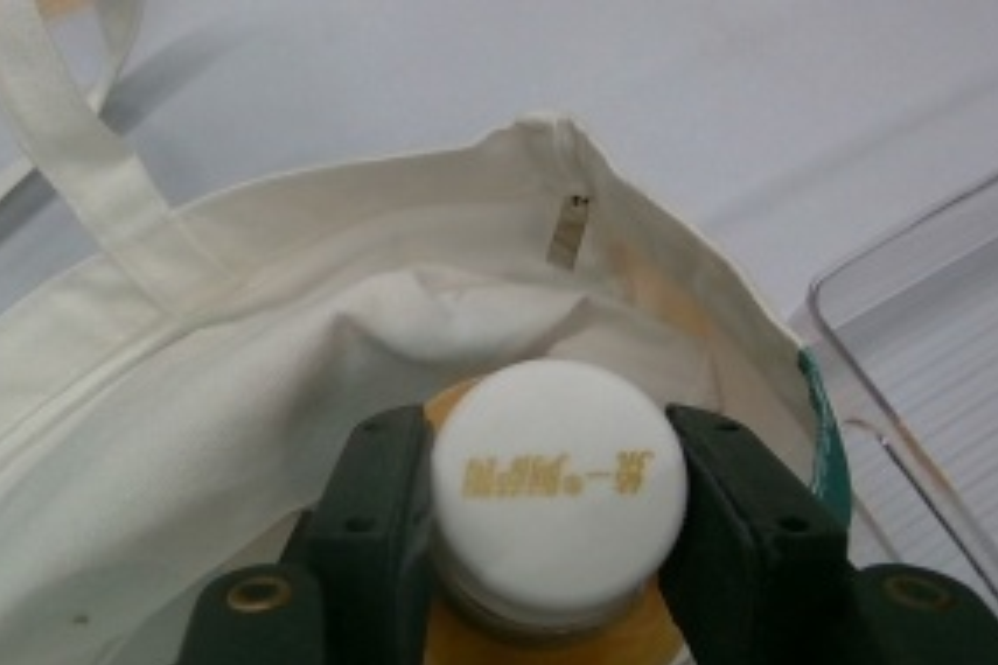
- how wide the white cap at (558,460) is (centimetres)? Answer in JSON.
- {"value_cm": 3.0}
